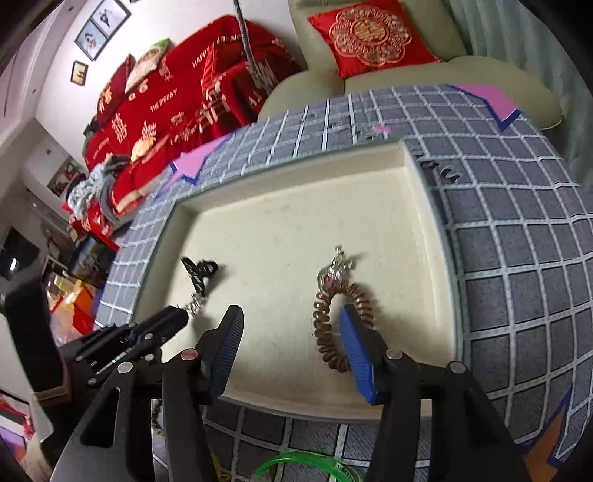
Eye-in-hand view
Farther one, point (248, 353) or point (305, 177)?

point (305, 177)

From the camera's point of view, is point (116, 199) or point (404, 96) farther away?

point (116, 199)

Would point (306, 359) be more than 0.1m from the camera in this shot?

Yes

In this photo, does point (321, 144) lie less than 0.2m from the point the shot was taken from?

No

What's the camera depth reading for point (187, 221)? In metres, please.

0.297

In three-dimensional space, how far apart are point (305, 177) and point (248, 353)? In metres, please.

0.176

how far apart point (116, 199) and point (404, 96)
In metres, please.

1.783

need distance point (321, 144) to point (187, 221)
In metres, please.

0.210

